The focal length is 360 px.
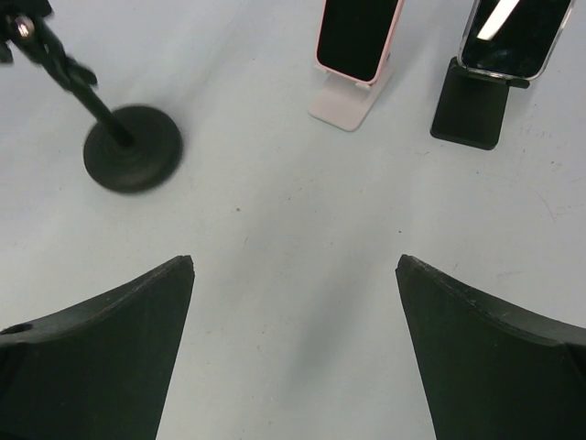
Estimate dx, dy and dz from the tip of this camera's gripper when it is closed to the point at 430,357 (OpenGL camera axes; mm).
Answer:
(44, -26, 36)

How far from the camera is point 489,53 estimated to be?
1.061ft

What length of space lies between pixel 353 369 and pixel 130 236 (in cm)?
27.4

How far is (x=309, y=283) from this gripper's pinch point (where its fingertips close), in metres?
0.208

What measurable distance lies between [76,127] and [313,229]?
1.128 ft

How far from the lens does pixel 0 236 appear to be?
416 mm

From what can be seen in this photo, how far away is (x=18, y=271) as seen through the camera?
0.397 m

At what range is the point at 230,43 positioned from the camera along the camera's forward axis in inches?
18.99

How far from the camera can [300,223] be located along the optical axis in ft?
1.235

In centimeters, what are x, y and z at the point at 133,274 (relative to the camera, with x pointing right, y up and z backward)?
(-17.4, -5.5, -37.9)

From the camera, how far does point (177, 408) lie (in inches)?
12.85

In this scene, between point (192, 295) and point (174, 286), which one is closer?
point (174, 286)

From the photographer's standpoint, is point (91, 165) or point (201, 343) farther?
point (91, 165)

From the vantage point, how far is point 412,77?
1.399ft

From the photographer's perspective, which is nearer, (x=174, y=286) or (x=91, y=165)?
(x=174, y=286)

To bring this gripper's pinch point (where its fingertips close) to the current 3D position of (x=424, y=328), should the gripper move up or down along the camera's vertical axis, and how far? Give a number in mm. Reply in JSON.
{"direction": "down", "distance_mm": 18}

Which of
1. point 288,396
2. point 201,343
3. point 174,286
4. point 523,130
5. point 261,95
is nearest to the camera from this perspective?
point 174,286

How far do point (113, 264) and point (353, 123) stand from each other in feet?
1.009

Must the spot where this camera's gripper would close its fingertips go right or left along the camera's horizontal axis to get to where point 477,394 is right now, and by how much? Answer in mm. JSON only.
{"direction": "right", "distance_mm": 44}

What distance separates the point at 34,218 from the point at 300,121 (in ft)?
1.102

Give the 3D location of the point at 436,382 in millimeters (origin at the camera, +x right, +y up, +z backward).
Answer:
(43, -49, -109)

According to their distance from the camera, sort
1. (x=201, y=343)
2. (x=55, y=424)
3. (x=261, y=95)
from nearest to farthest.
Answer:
1. (x=55, y=424)
2. (x=201, y=343)
3. (x=261, y=95)

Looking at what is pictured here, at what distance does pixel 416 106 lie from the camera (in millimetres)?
411

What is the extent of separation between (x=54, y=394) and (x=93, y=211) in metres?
0.399

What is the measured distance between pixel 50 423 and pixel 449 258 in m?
0.338

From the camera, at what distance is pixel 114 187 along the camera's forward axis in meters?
0.402

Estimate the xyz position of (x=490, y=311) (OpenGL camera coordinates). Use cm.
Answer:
(4.7, -2.2, -8.6)
